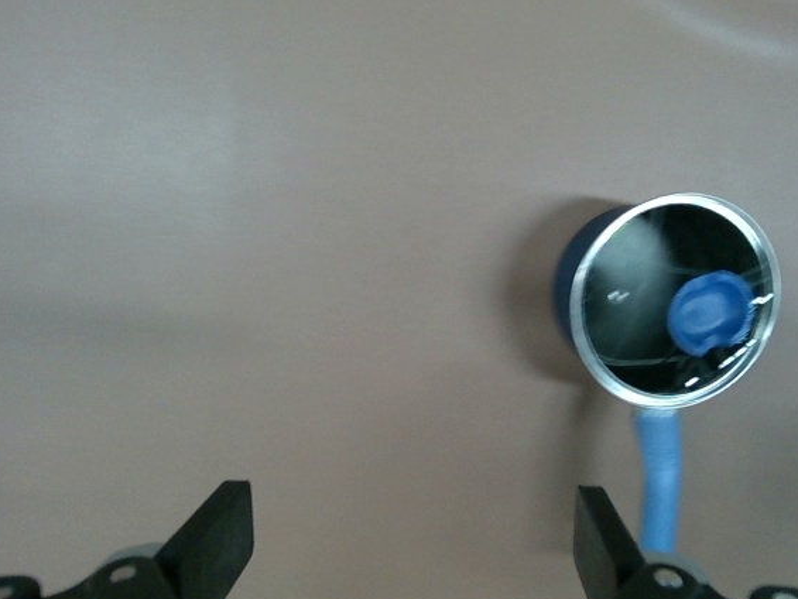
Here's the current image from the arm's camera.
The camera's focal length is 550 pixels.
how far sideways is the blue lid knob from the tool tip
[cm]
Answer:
19.4 to the right
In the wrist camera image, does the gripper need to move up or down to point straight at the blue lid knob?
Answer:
up
